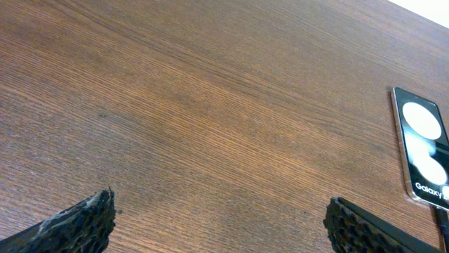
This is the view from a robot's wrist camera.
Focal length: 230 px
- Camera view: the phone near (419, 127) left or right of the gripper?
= right
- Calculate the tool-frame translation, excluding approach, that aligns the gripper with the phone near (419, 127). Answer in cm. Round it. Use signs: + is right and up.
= 25, -6
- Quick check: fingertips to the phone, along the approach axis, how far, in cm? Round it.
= 19
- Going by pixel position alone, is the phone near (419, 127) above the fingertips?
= yes
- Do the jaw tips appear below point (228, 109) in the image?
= yes
